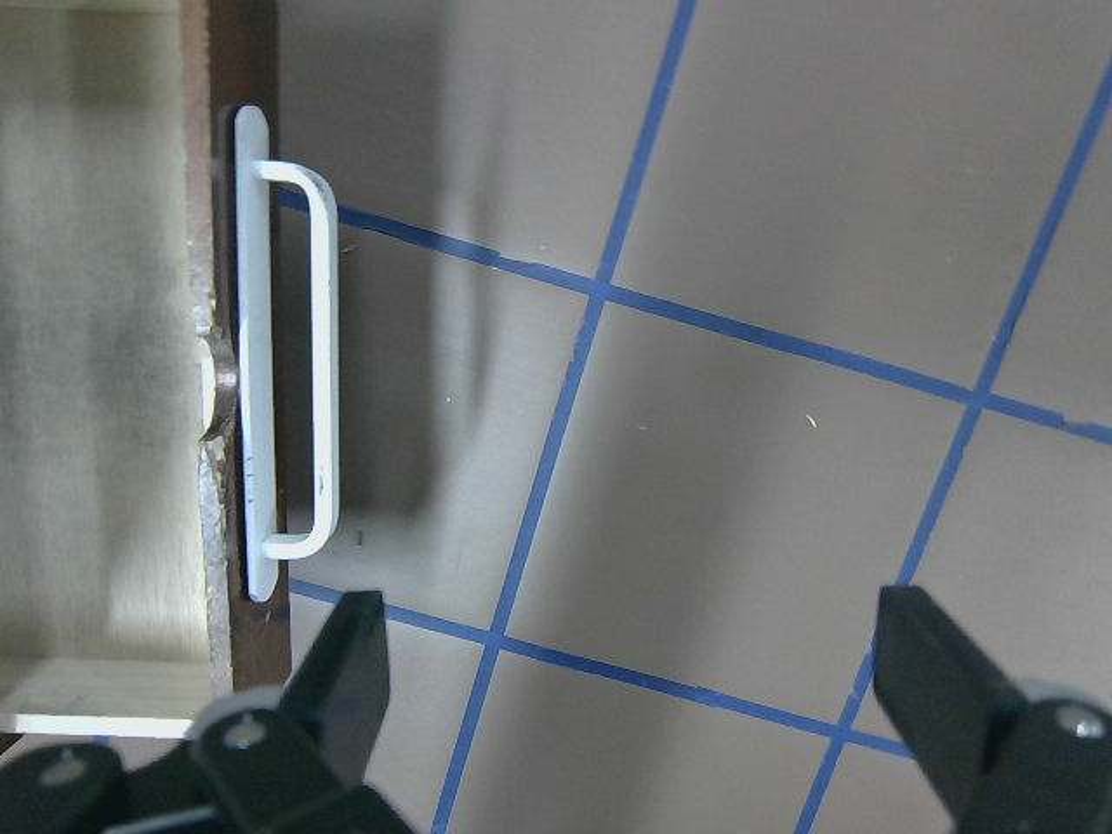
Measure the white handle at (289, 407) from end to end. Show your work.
True span ≈ 16.3 cm
Edges: (285, 161), (292, 557)
Span in the image = √((292 − 285)² + (557 − 161)²) = 396 px
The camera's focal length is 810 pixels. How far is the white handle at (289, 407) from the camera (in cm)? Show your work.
Depth = focal length × true span ÷ span in the image = 810 × 16.3 ÷ 396 = 33.3 cm
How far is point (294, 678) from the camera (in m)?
0.118
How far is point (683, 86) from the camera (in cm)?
45.6
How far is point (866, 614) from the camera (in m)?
0.521
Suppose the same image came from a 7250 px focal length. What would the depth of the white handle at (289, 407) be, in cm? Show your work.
Depth = focal length × true span ÷ span in the image = 7250 × 16.3 ÷ 396 = 298.4 cm
